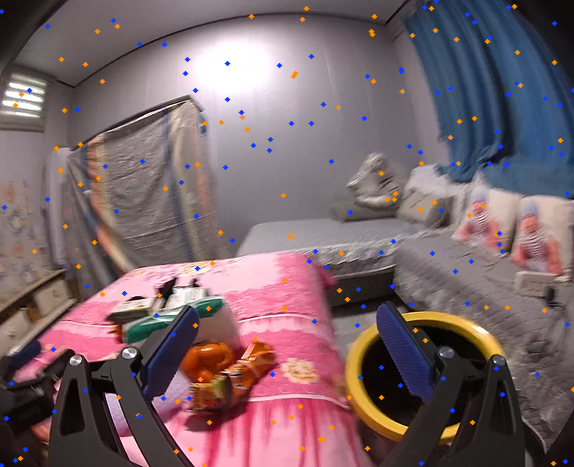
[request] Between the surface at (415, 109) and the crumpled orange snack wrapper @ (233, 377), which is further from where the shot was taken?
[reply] The surface at (415, 109)
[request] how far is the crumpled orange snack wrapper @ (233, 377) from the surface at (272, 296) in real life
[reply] Around 0.8ft
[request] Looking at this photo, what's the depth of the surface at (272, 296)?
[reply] Around 1.5ft
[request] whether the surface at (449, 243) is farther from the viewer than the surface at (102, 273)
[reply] No
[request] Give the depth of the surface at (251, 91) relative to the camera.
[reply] Around 5.8ft
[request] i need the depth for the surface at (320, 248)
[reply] Around 3.9ft
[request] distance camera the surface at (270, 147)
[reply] Around 6.4ft
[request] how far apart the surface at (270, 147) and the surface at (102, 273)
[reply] Around 6.6ft
